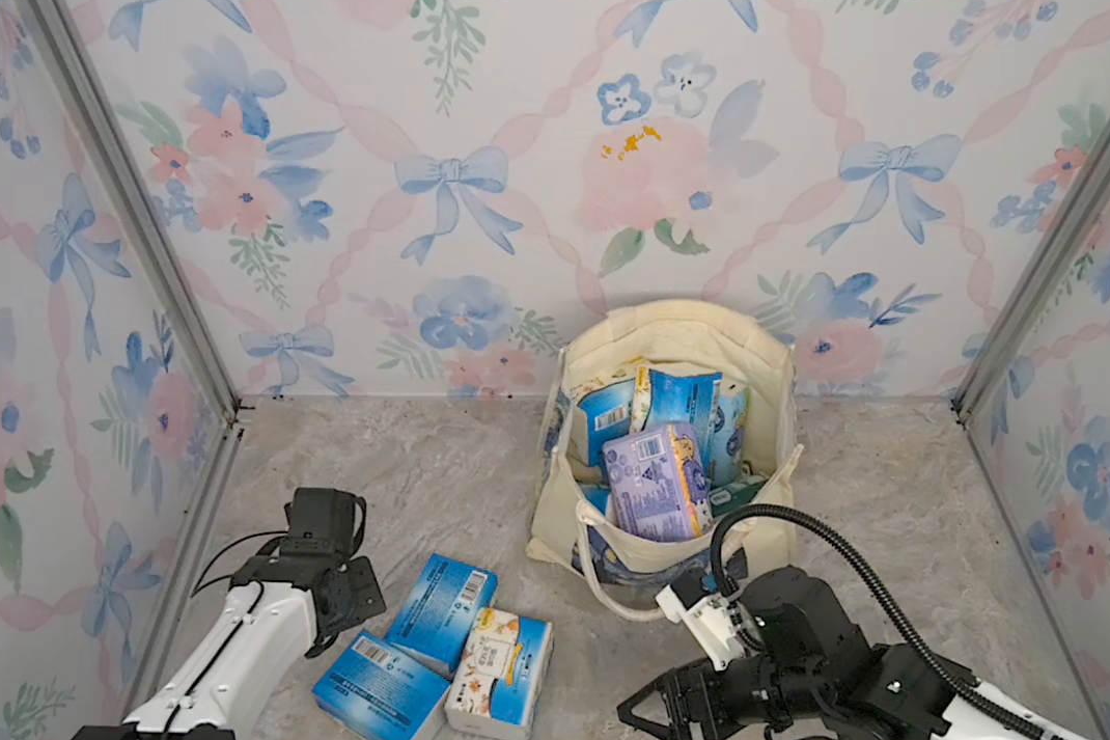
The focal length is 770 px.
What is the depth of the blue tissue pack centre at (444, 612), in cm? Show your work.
True size ≈ 12.5 cm
Edge pixels: (421, 659), (468, 566)
Apparent size = √((468 - 421)² + (659 - 566)²) = 104 px
Distance from the camera = focal length · true size / apparent size = 770 · 12.5 / 104 = 92.5 cm
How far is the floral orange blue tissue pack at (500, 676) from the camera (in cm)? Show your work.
True size ≈ 13.9 cm
Edge pixels: (484, 736), (517, 615)
Apparent size = √((517 - 484)² + (736 - 615)²) = 125 px
Distance from the camera = focal length · true size / apparent size = 770 · 13.9 / 125 = 85.6 cm
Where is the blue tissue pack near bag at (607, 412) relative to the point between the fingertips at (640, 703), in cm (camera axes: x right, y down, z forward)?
-1.9, -29.9, 18.8
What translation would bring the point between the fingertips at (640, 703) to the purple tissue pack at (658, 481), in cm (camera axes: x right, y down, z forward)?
3.0, -21.6, 9.3
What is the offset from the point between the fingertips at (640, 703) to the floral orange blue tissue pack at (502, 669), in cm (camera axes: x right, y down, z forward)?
-14.2, -0.3, 12.3
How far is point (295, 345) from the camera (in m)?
1.20
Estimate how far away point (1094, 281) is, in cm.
99.7
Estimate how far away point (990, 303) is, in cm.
113.1
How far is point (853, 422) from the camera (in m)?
1.22
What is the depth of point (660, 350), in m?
1.01
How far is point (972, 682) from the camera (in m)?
0.55
